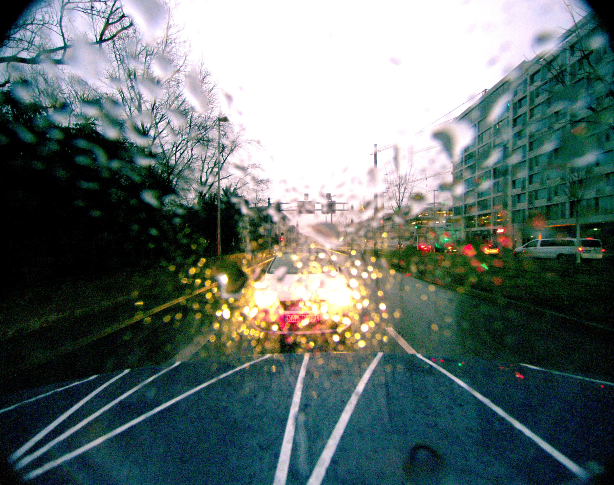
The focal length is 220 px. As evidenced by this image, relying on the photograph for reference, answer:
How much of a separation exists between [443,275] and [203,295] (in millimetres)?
9735

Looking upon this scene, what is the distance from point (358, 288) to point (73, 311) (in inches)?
290

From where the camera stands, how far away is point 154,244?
821 centimetres

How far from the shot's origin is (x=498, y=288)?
22.6ft

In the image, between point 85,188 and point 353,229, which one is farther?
point 353,229

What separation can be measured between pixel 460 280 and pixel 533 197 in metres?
43.3

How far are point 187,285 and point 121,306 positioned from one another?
2942 mm

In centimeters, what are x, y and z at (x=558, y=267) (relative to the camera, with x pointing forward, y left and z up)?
(1167, -1355, -122)

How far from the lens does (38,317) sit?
12.0ft

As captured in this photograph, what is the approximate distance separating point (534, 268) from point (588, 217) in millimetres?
31672

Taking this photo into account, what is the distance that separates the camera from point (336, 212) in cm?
2907

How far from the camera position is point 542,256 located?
1752cm

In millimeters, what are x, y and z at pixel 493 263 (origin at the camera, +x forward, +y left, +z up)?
(13691, -11769, -1204)

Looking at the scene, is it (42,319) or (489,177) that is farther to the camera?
(489,177)

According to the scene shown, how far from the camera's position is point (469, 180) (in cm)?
5380

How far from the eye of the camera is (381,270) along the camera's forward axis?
12.3 meters

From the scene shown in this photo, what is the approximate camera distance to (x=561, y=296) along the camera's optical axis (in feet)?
19.1

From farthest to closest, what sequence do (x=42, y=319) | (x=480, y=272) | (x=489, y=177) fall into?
(x=489, y=177)
(x=480, y=272)
(x=42, y=319)

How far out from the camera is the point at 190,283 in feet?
27.5

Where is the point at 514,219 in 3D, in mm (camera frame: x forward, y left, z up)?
(39886, -38222, 4703)

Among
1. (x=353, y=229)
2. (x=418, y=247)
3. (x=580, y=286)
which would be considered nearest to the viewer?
(x=580, y=286)

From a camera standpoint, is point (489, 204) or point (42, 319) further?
point (489, 204)

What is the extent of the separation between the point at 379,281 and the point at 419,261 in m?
8.53
